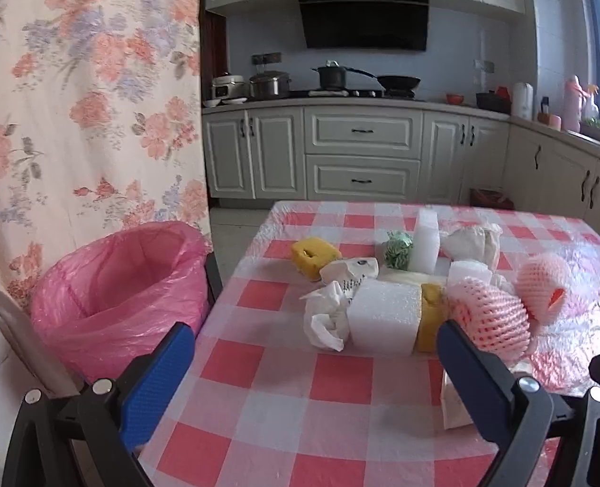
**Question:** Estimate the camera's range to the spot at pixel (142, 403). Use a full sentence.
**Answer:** The spot at pixel (142, 403) has a depth from the camera of 0.07 m.

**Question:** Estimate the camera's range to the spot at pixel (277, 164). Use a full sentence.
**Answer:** The spot at pixel (277, 164) has a depth from the camera of 1.92 m.

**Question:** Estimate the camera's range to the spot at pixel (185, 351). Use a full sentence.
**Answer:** The spot at pixel (185, 351) has a depth from the camera of 0.10 m.

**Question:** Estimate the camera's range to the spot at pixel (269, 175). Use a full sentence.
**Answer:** The spot at pixel (269, 175) has a depth from the camera of 1.98 m.

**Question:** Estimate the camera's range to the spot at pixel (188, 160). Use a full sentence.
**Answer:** The spot at pixel (188, 160) has a depth from the camera of 0.72 m.

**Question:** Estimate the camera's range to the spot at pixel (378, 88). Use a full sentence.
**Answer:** The spot at pixel (378, 88) has a depth from the camera of 1.90 m.

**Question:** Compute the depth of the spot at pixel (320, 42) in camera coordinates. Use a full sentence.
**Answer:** The distance between the lens and the spot at pixel (320, 42) is 1.79 m.

